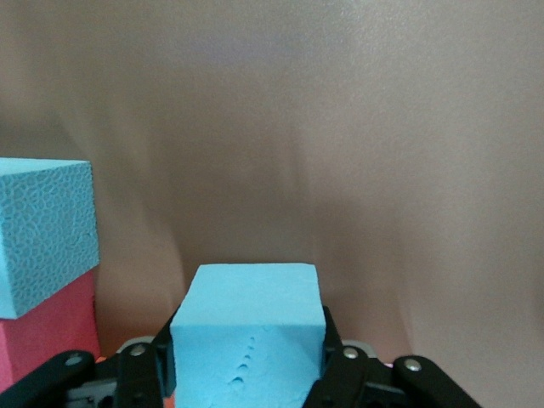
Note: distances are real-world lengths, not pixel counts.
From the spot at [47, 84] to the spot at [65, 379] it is 14.5 cm.
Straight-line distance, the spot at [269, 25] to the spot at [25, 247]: 14.4 cm.
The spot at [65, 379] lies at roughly 9.8 cm from the camera.
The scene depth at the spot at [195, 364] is 12.3 cm.
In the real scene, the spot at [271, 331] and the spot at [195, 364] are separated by 3.2 cm, point to point.
